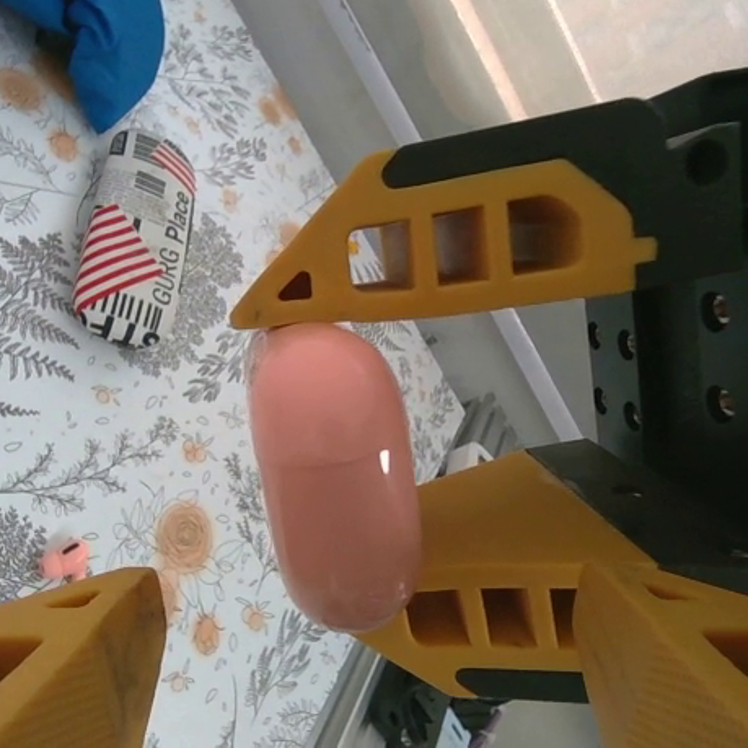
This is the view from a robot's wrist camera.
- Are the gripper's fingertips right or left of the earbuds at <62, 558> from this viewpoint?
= right
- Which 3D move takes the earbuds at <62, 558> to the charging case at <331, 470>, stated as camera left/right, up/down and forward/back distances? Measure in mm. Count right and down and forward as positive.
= (+135, -80, -218)
